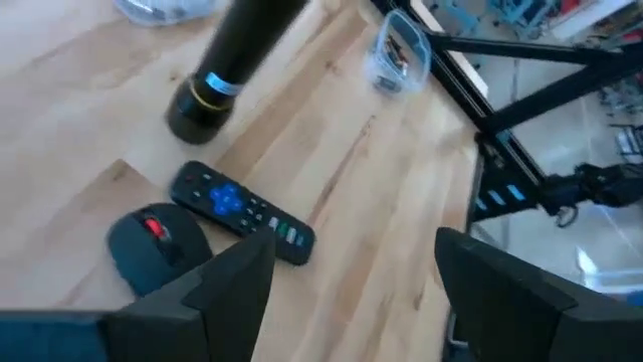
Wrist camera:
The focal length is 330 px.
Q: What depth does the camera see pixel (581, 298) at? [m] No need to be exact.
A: It's roughly 0.06 meters from the lens.
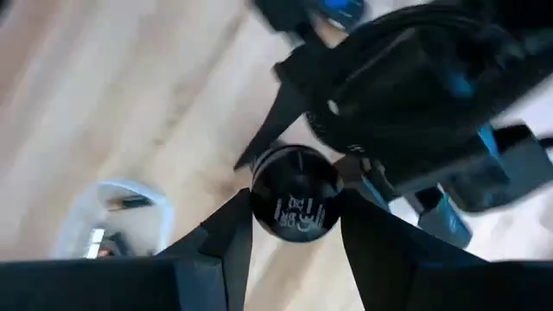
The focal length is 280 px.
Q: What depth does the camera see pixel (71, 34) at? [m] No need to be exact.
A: It's roughly 0.31 meters from the lens.
